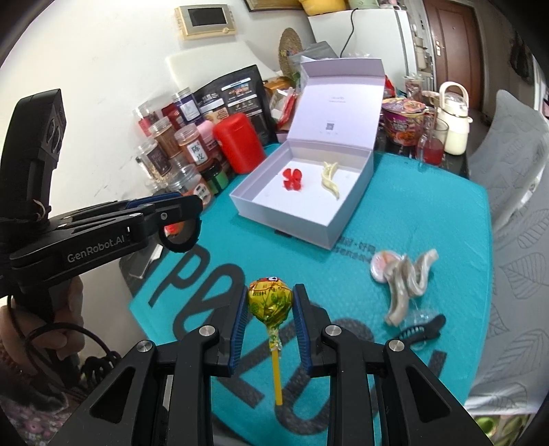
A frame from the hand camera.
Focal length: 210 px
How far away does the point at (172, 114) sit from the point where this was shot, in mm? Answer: 519mm
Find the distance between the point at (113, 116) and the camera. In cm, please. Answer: 39.9cm
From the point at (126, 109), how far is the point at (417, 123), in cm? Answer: 78.4cm
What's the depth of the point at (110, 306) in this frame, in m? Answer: 0.559m
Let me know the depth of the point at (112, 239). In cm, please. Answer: 8.2cm
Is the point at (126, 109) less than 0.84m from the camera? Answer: Yes
